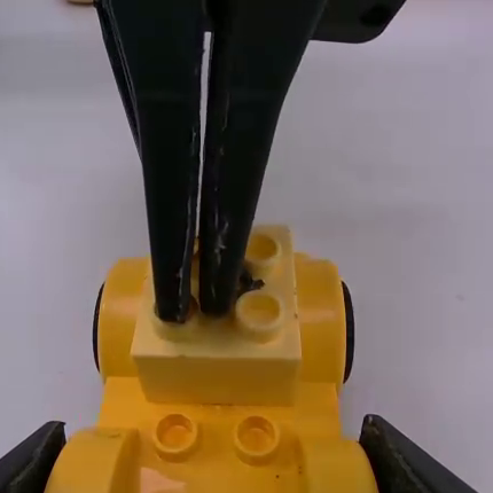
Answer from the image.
Find the depth of the pale yellow block located at (218,369). Use centimeters.
Around 8.6 cm
Horizontal and vertical move so the jaws point at the pale yellow block located at (218,369) (centimeters)?
0.1 cm right and 2.0 cm up
